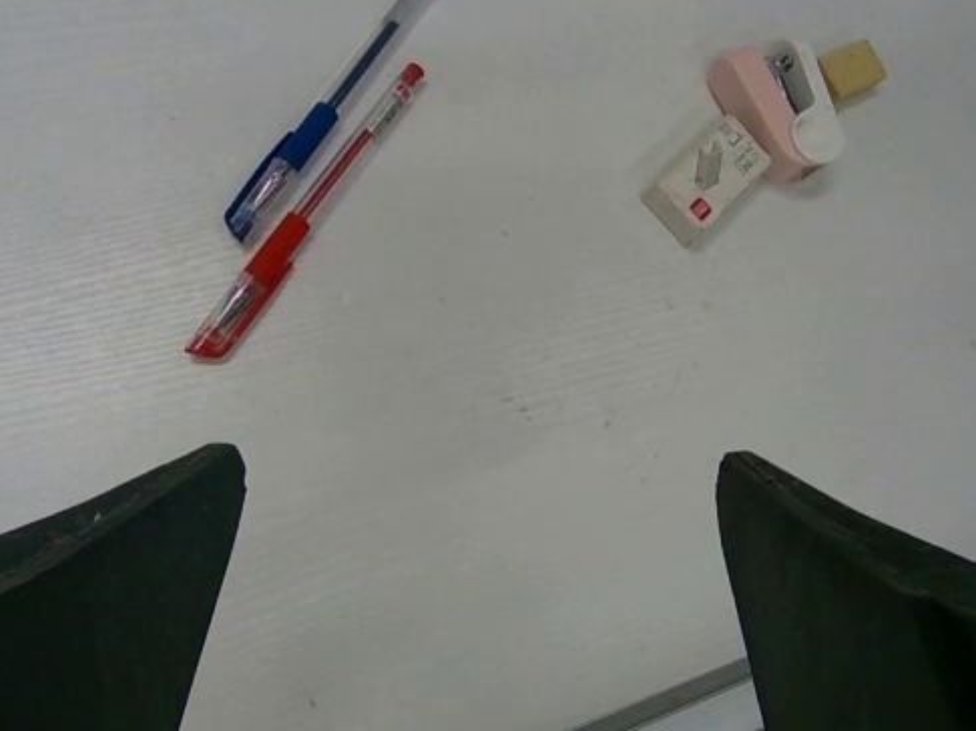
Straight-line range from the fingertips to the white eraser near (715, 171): 234 millimeters.
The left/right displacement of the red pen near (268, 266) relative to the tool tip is 83 millimeters to the left.
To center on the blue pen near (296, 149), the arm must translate left.
